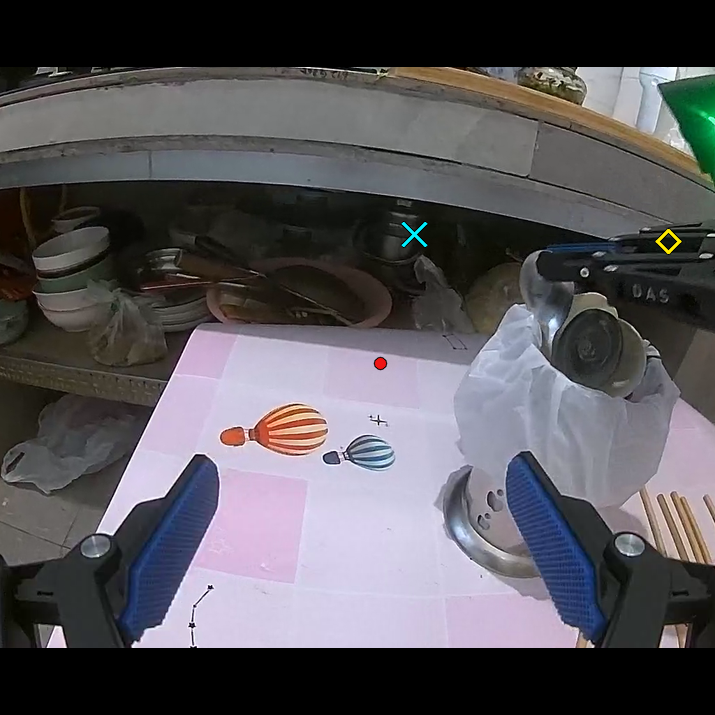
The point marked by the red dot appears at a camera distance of 47 centimeters.
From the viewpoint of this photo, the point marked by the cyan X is 83 centimeters away.
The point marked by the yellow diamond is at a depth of 19 centimeters.
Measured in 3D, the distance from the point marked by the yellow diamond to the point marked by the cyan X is 67 centimeters.
